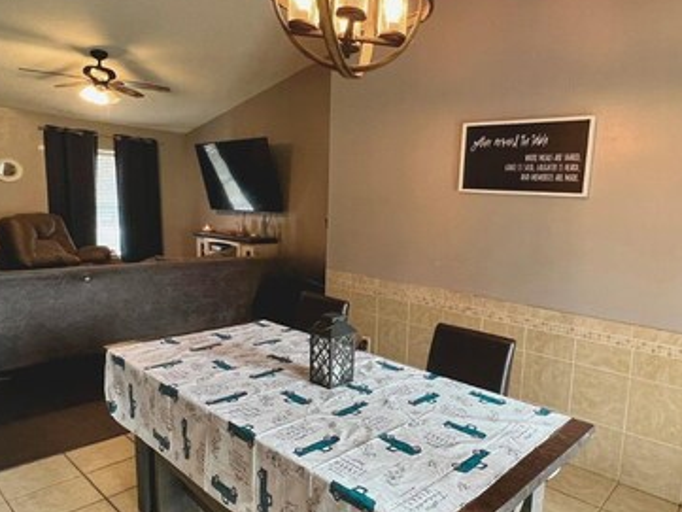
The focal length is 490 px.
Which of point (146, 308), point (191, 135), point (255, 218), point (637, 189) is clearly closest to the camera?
point (637, 189)

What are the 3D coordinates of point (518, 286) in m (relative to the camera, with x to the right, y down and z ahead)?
(0.98, 0.17, 2.48)

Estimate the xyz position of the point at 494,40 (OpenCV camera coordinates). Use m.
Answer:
(0.85, -1.16, 2.55)

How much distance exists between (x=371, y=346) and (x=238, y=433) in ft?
6.82

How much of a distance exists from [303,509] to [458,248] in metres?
1.93

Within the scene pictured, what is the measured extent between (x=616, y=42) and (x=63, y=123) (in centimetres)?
641

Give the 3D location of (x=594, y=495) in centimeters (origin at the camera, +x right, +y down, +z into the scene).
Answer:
(121, 114, 207)

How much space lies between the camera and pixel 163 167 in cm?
722

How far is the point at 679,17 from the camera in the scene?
6.16 ft

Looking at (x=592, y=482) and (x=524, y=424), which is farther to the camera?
(x=592, y=482)

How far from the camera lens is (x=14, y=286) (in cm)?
359

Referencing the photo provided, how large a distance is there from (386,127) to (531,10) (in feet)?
3.58

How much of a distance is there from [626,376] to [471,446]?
1.38 meters

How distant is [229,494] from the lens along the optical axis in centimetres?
137

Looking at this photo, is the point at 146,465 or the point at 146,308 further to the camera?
the point at 146,308

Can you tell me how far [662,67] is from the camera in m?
1.93

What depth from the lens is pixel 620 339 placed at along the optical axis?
210cm

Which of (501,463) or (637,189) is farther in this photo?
(637,189)

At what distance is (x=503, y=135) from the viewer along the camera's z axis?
98.1 inches

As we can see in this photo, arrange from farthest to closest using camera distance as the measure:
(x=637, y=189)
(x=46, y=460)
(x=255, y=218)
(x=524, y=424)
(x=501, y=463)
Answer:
(x=255, y=218)
(x=46, y=460)
(x=637, y=189)
(x=524, y=424)
(x=501, y=463)

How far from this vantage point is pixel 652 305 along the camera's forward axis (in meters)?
1.99

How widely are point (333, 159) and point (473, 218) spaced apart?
1.24m

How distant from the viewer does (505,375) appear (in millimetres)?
1685
